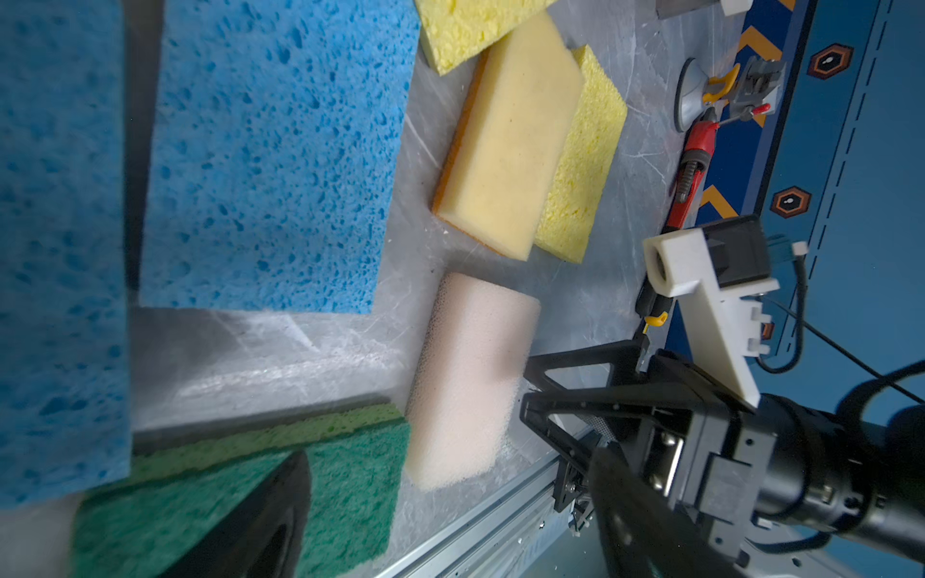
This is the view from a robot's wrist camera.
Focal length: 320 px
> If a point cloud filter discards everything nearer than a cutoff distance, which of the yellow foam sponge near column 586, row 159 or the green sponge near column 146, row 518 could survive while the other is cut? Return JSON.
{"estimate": "the yellow foam sponge"}
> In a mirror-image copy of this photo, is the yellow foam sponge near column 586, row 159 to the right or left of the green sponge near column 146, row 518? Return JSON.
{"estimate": "left"}
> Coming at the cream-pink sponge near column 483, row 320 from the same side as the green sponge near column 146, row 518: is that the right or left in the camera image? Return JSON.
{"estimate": "left"}
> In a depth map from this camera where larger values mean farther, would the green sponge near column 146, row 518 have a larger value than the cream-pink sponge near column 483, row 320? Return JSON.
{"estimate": "no"}
